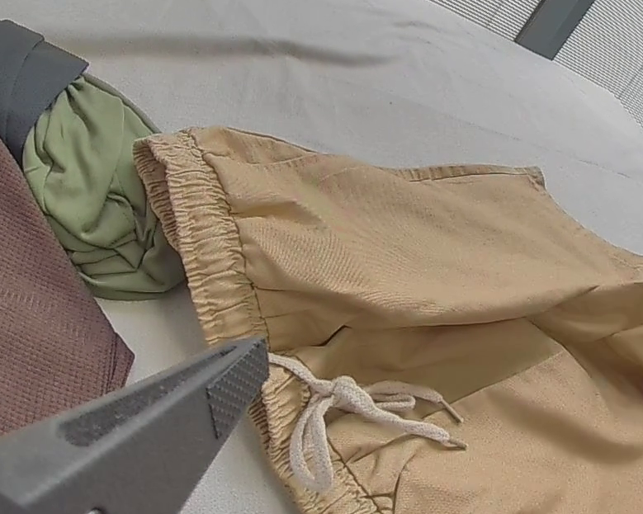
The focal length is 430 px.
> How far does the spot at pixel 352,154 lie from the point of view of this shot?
About 39cm.
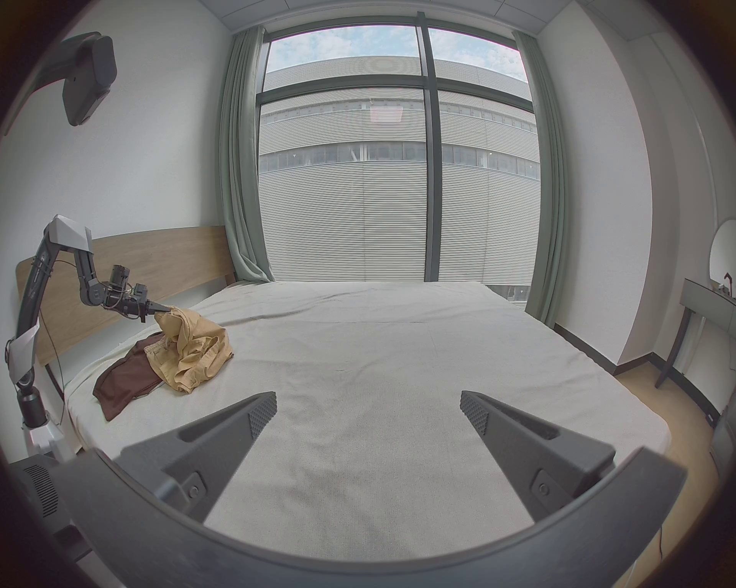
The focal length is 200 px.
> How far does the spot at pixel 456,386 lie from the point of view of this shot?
About 44cm.
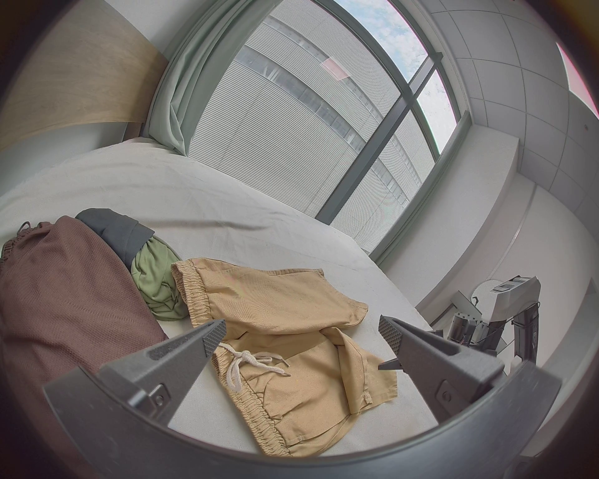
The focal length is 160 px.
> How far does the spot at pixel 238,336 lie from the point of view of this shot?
About 20cm.
